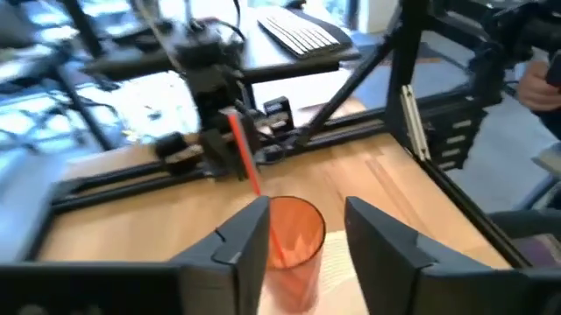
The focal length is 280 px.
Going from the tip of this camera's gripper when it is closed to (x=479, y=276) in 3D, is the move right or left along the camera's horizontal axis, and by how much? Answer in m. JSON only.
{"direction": "right", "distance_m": 0.020}

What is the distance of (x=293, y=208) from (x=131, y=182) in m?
0.425

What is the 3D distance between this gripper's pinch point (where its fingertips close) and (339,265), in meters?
0.352

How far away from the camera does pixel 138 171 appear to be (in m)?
0.606

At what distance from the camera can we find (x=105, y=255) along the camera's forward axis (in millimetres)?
485

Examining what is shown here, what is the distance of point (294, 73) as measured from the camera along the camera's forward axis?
80.8 cm

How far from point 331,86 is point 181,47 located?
0.557m

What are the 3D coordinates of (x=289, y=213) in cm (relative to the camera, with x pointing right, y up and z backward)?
(0.8, -6.2, -33.0)

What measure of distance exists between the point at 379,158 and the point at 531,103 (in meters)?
0.327

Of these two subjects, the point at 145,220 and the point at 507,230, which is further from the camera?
the point at 145,220

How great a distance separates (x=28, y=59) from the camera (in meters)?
1.498

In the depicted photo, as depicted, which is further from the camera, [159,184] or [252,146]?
[159,184]

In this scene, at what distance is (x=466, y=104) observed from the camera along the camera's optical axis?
64.8cm

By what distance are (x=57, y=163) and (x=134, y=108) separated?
1.728 m

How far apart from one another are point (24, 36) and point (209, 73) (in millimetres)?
1944

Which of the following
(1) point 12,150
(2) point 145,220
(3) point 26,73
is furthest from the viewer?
(1) point 12,150

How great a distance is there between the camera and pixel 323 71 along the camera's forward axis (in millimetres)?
813

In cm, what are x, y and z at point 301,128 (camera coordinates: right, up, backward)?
(4.0, 6.8, -60.0)

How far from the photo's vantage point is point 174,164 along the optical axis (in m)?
0.603

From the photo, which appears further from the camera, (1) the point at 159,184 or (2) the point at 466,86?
(2) the point at 466,86

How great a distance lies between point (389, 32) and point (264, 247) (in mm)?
508

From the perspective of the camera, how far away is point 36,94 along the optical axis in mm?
2677

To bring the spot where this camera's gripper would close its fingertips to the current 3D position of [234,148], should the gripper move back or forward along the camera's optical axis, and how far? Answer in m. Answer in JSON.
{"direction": "forward", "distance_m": 0.255}

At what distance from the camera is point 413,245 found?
0.067 m

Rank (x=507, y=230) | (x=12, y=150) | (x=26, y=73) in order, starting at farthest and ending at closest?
(x=12, y=150) → (x=26, y=73) → (x=507, y=230)

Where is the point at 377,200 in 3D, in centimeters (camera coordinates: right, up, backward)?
(16.9, -7.3, -50.7)

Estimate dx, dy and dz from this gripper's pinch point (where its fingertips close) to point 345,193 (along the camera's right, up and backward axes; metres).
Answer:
(0.106, -0.044, -0.417)
